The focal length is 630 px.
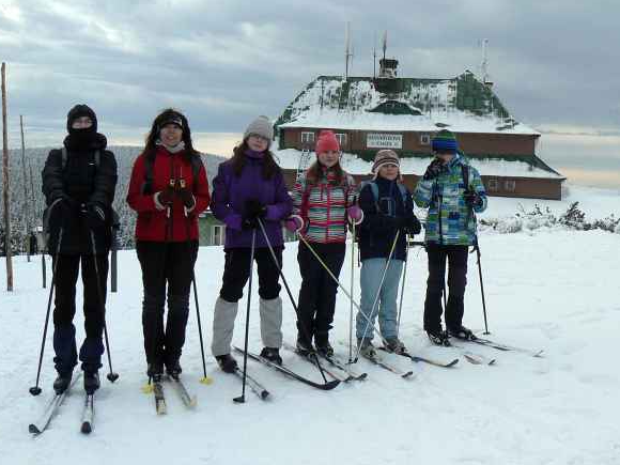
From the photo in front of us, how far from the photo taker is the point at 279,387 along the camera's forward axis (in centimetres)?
481

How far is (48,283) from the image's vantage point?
1307 cm

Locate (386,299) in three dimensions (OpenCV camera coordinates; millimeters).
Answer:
(700, 616, 5738)

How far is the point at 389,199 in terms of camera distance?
5698mm

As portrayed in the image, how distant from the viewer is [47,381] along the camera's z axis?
196 inches

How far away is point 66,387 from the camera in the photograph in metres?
4.61

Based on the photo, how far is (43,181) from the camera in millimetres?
4339

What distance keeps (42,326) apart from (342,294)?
4.32 metres

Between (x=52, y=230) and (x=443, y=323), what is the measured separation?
4.62 metres

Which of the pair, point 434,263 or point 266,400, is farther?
point 434,263

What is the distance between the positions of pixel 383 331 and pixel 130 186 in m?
2.62

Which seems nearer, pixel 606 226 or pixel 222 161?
pixel 222 161

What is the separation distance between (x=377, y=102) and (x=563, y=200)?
41.6ft

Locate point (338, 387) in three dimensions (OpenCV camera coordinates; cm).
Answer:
(22, 119, 481)

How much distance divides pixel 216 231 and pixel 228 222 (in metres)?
28.7

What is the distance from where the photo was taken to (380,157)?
5.64m

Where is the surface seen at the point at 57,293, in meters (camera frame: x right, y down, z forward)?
(-1.87, 0.45, 4.65)

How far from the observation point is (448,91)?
39.2 metres

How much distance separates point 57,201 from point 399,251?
294cm

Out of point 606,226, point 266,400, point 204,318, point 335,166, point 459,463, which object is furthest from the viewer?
point 606,226

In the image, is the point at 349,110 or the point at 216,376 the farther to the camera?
the point at 349,110

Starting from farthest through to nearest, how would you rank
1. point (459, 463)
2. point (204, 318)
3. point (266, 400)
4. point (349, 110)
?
point (349, 110) → point (204, 318) → point (266, 400) → point (459, 463)

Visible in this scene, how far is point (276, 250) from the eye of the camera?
5.19 metres
